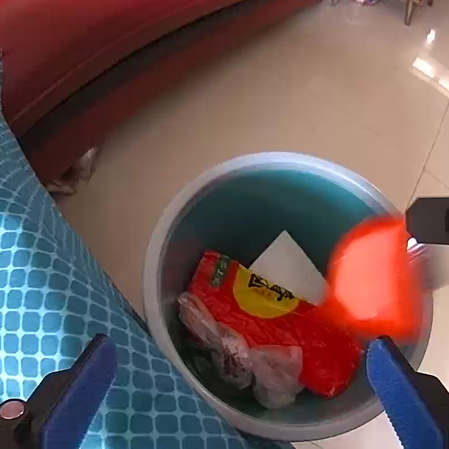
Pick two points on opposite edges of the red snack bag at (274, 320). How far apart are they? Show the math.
Actual size ≈ 6.3 cm
Opposite edges: (257, 346), (293, 295)
Apparent size = √((293 − 257)² + (346 − 295)²) = 62 px
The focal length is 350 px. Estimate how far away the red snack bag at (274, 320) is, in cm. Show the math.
Depth = focal length × actual size ÷ apparent size = 350 × 6.3 ÷ 62 = 35.6 cm
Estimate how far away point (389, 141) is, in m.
0.939
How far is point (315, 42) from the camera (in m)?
1.108
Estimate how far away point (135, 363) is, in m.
0.161
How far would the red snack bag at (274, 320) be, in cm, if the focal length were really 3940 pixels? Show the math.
Depth = focal length × actual size ÷ apparent size = 3940 × 6.3 ÷ 62 = 400.4 cm
